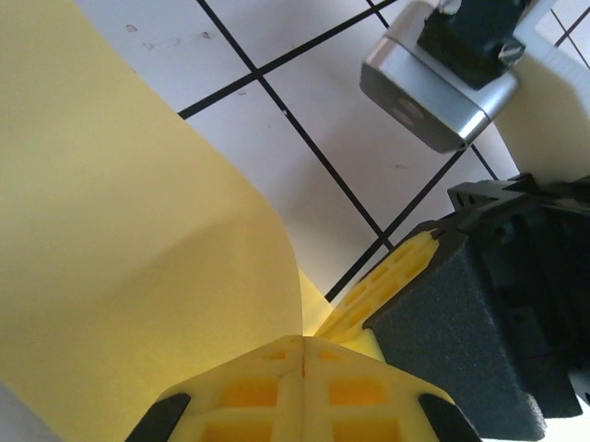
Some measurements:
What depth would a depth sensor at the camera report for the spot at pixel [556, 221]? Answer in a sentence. The spot at pixel [556, 221] sits 9.8 cm from the camera.
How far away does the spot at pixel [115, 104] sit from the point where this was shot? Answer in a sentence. Seen from the camera, the spot at pixel [115, 104] lies at a depth of 14.1 cm.
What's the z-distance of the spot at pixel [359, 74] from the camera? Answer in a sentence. In this image, the depth of the spot at pixel [359, 74] is roughly 20.1 cm.
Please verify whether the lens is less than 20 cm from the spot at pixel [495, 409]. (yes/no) Yes.
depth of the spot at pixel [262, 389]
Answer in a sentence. The spot at pixel [262, 389] appears at a camera distance of 7.2 cm.
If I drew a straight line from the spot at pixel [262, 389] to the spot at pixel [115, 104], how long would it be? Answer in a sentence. The 3D distance between the spot at pixel [262, 389] and the spot at pixel [115, 104] comes to 12.2 cm.
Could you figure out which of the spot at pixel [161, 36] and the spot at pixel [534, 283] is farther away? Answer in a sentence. Measured from the camera, the farther of the spot at pixel [161, 36] and the spot at pixel [534, 283] is the spot at pixel [161, 36].
